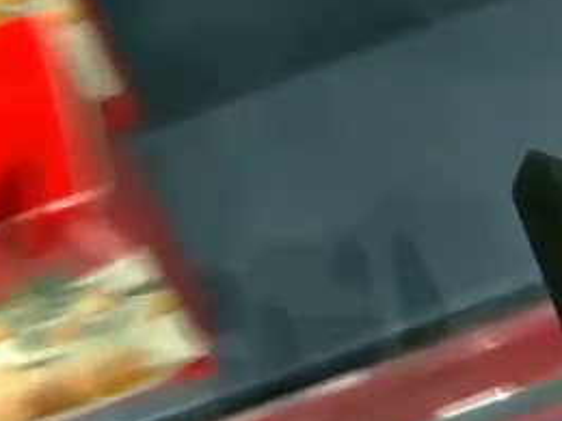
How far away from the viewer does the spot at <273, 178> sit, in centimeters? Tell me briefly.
Close to 31.6 cm.

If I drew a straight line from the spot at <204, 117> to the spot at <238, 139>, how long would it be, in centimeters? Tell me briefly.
Straight line: 2.0 cm.

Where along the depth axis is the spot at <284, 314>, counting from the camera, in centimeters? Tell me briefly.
Around 29.3 cm.

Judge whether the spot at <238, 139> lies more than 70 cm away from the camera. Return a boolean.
false

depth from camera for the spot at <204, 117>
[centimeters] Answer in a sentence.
I'd estimate 32.9 cm.

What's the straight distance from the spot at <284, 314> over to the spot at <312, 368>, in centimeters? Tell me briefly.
2.4 cm or so.

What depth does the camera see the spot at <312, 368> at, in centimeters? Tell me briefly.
28.5 cm from the camera.

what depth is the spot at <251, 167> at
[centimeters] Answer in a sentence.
Its depth is about 31.9 cm.

